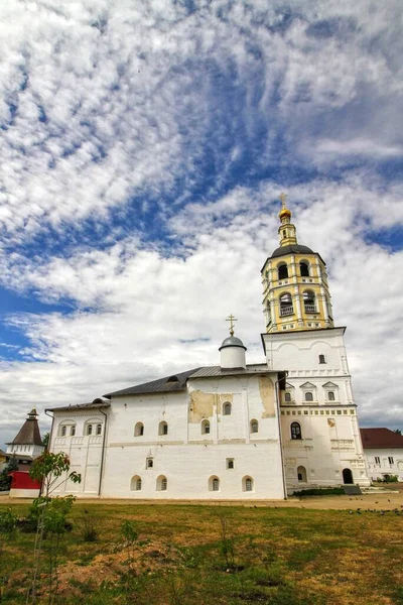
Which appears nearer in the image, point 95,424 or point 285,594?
point 285,594

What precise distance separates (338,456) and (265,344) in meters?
10.0

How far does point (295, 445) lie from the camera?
28.7 meters

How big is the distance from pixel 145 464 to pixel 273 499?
835cm

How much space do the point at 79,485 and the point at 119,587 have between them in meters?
21.0

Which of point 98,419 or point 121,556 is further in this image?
point 98,419

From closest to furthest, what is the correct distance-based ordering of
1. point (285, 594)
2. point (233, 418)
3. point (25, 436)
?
point (285, 594), point (233, 418), point (25, 436)

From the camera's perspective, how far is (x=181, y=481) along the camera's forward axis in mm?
23188

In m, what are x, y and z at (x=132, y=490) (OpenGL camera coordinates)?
(-4.43, -12.06, -24.16)

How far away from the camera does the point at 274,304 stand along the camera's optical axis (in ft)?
110

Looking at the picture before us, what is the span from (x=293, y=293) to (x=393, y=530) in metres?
22.7

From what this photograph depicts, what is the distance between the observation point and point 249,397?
2397 centimetres

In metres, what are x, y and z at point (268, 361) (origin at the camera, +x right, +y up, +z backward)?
(5.66, -4.98, -31.78)

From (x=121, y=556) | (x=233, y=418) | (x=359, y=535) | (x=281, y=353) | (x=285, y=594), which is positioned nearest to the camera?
(x=285, y=594)

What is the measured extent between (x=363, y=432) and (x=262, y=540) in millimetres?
49489

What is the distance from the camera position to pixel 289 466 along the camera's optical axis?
28188 mm

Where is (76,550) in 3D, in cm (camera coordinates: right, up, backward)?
(-318, -627, -953)

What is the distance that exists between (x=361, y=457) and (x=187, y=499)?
44.4 ft

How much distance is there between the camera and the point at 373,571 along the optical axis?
24.8ft

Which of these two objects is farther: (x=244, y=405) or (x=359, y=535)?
(x=244, y=405)

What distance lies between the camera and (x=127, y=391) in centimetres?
2695

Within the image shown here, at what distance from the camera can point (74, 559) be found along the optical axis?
8.67 meters

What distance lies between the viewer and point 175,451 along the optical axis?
24.0 meters
